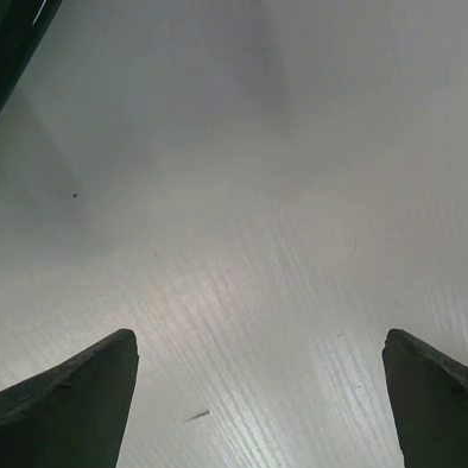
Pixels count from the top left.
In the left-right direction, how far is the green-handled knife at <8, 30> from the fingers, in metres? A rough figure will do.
From here, 0.07 m to the left.
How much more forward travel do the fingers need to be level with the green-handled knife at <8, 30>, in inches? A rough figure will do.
2 in more.
